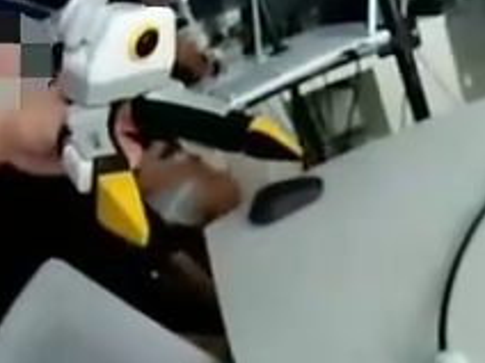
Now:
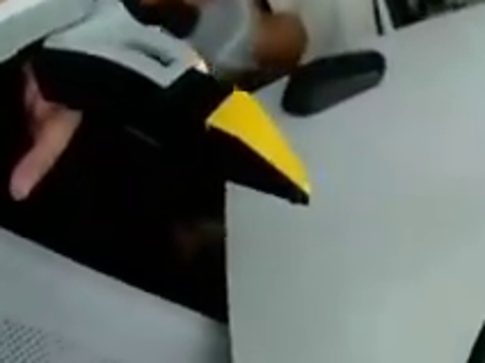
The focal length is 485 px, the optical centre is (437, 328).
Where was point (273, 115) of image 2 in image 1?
[243, 226]
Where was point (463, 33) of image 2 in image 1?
[377, 154]
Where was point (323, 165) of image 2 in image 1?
[290, 248]
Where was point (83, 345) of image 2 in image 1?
[126, 352]
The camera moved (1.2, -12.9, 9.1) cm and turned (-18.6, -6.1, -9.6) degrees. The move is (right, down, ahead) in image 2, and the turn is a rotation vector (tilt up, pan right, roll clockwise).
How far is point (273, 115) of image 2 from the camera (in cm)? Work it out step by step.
Match in image 1: (243, 226)
Lens distortion: too large to triangulate
Estimated depth ≈ 41.4 cm
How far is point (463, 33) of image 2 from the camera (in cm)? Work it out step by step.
Match in image 1: (377, 154)
Lens distortion: too large to triangulate
Estimated depth ≈ 41.9 cm
